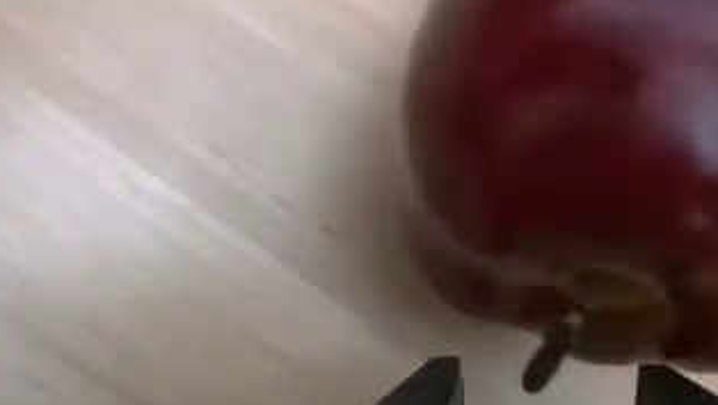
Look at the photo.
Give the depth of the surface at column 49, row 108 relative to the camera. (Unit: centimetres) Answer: 13.2 cm
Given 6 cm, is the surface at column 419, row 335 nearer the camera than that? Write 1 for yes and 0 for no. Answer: 0
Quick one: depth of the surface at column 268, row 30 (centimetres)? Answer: 14.1 cm
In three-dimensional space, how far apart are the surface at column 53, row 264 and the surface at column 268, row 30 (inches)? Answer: 2.1 in
